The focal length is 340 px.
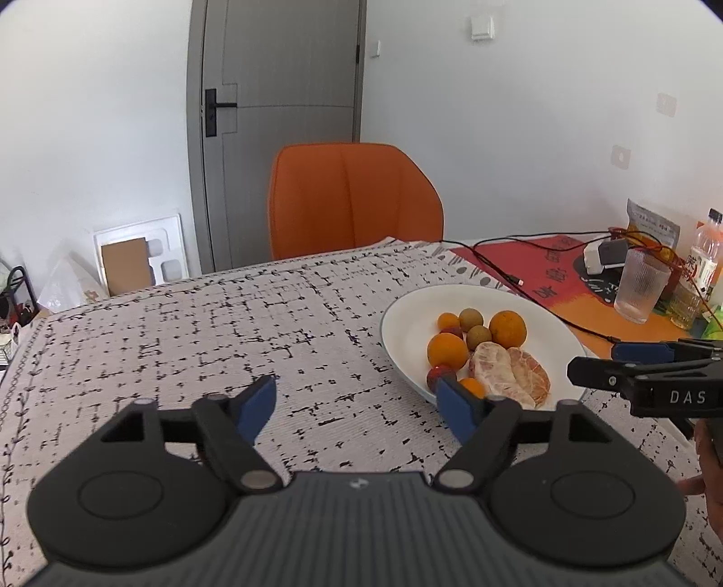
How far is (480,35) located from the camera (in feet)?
2.653

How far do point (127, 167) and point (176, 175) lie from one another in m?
0.257

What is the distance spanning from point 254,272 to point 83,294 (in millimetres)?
1224

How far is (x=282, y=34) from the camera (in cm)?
121.2

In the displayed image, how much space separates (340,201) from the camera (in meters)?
0.793

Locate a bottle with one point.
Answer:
(703, 262)

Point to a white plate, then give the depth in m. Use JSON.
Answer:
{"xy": [410, 311], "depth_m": 0.345}

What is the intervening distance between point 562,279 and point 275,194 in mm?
581

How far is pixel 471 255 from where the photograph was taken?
576mm

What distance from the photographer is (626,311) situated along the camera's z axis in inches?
16.55

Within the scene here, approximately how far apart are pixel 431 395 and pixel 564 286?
0.415 m

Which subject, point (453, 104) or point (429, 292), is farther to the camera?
point (453, 104)

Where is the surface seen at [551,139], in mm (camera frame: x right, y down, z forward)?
(551, -460, 762)

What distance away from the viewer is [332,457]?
224 millimetres

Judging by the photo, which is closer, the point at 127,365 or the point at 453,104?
the point at 127,365

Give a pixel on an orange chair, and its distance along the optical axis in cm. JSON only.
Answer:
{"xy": [352, 199], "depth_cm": 82.2}

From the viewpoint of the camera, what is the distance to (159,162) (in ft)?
4.134

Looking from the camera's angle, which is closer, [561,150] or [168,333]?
[168,333]

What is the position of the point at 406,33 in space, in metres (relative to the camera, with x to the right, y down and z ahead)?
(0.209, -1.172, 1.118)

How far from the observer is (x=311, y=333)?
0.344 meters
